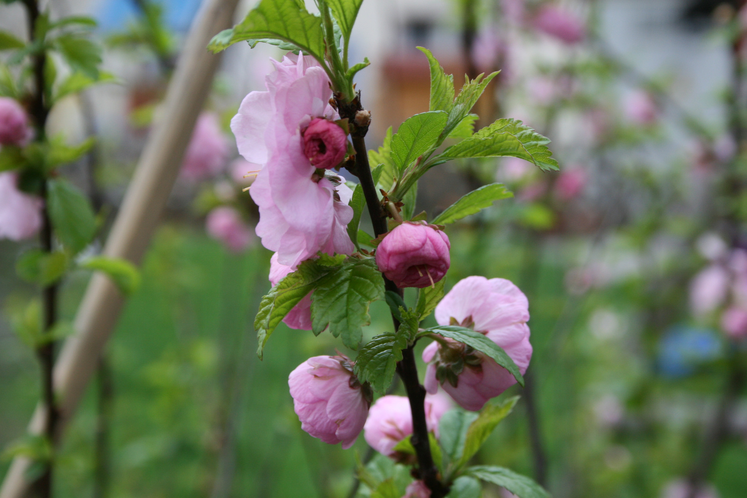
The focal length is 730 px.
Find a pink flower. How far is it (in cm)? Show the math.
Pixel: (287, 166)
Opposite edges: (277, 62), (307, 257)
Size in the image = sqrt((307 - 277)^2 + (257 - 62)^2) = 197 px
True size ≈ 3.8 cm
Depth = focal length * true size / size in the image = 730 * 3.8 / 197 = 14.1 cm
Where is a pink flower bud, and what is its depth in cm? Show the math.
Pixel: (329, 400)
Opposite edges: (308, 358), (352, 445)
Size in the image = sqrt((352 - 308)^2 + (445 - 358)^2) = 97 px
True size ≈ 2.0 cm
Depth = focal length * true size / size in the image = 730 * 2.0 / 97 = 15.1 cm
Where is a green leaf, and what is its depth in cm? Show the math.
Pixel: (505, 145)
Opposite edges: (444, 151), (551, 152)
Size in the image = sqrt((551 - 444)^2 + (152 - 151)^2) = 107 px
True size ≈ 2.2 cm
Depth = focal length * true size / size in the image = 730 * 2.2 / 107 = 15.0 cm
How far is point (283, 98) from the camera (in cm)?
13.7
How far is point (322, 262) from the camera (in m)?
0.143
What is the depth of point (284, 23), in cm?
13.4
